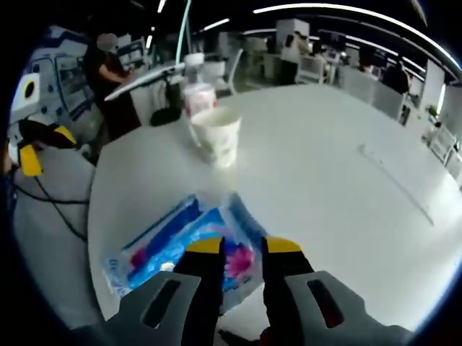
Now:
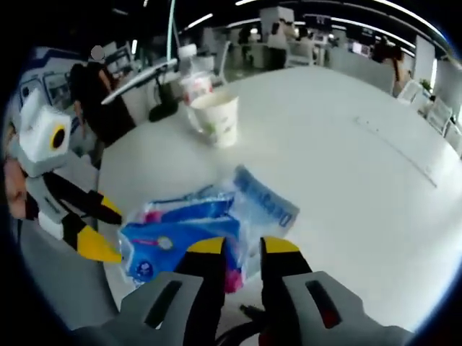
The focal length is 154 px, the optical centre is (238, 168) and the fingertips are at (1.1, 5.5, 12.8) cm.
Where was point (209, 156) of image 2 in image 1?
[205, 176]
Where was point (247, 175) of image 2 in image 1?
[240, 206]
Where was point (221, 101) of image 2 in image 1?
[222, 122]
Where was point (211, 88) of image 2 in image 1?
[215, 101]
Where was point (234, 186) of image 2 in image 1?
[225, 214]
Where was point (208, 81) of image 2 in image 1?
[212, 94]
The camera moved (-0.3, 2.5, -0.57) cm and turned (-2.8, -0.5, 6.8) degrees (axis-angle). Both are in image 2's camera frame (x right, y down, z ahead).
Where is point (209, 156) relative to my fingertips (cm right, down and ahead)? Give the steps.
Match in image 1: (205, 176)
Lens distortion: small
Corrected for the turn = (205, 176) rotated by (2.8, 0.5, -6.8) degrees = (207, 172)
Shift in y = 172 - 156 = 16 px
Pixels from centre = 172 - 168 = 4 px
Depth = (focal length × move down - pixels from centre × move ahead) / shift = (154 × 2.5 - 4 × (-0.57)) / 16 = (385 - (-2.28)) / 16 = 387.28 / 16 = 24.2 cm
Right of the camera = (x - centre x) × depth / focal length = (209 - 238) × 24.2 / 154 = -4.6 cm
Down from the camera = (y - centre y) × depth / focal length = (156 - 168) × 24.2 / 154 = -1.9 cm
Offset = (right, down, depth) - fingertips = (-4.6, -1.9, 24.2) - (1.1, 5.5, 12.8) = (-5.7, -7.4, 11.4) cm
Between the fingers? no
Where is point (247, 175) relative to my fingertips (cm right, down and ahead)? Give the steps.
Match in image 1: (240, 206)
Lens distortion: small
Corrected for the turn = (240, 206) rotated by (2.8, 0.5, -6.8) degrees = (245, 198)
Shift in y = 198 - 175 = 23 px
Pixels from centre = 198 - 168 = 30 px
Depth = (focal length × move down - pixels from centre × move ahead) / shift = (154 × 2.5 - 30 × (-0.57)) / 23 = (385 - (-17.1)) / 23 = 402.1 / 23 = 17.5 cm
Right of the camera = (x - centre x) × depth / focal length = (247 - 238) × 17.5 / 154 = 1.0 cm
Down from the camera = (y - centre y) × depth / focal length = (175 - 168) × 17.5 / 154 = 0.8 cm
Offset = (right, down, depth) - fingertips = (1.0, 0.8, 17.5) - (1.1, 5.5, 12.8) = (-0.1, -4.7, 4.7) cm
Between the fingers? no
